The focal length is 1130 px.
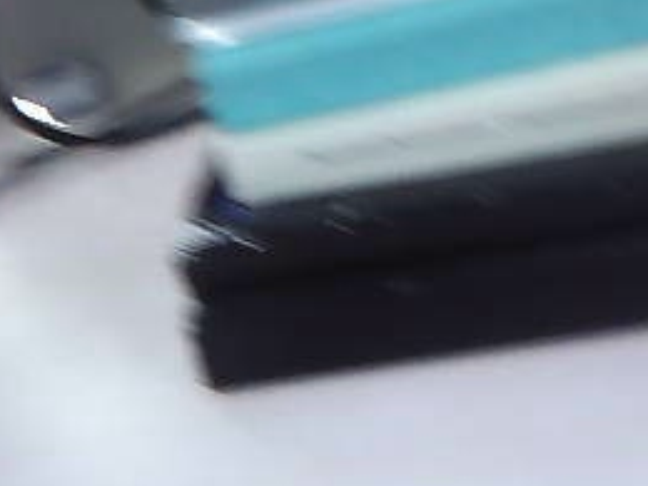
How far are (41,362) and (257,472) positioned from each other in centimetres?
12.3

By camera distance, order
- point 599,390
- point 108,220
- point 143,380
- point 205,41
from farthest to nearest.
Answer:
point 108,220, point 143,380, point 205,41, point 599,390

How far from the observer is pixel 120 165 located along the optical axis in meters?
0.551

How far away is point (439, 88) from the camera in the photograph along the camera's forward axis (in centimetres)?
34.1

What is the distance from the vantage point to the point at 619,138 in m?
0.331

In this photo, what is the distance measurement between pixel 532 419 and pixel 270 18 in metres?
0.144

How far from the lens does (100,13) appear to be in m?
0.589

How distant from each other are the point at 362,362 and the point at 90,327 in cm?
12.4

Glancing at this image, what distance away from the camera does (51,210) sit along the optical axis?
1.733 ft

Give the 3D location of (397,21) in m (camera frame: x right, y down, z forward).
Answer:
(0.022, -0.065, 0.335)

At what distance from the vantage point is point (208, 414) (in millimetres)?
360

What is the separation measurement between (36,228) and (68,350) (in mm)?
113

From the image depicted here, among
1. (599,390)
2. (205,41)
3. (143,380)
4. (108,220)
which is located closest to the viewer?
(599,390)

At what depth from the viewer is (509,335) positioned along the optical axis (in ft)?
1.115

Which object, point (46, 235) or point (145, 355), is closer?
point (145, 355)

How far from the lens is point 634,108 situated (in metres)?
0.327

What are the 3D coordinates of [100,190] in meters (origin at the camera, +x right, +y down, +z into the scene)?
(-0.103, -0.024, 0.532)

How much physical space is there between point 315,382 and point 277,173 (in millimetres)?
67

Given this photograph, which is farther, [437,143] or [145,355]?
[145,355]

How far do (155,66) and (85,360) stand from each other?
233 millimetres

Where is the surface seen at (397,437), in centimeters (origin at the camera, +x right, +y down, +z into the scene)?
(2.1, 5.6, 32.4)

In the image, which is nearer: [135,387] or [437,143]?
[437,143]

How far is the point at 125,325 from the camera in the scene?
42.2 centimetres
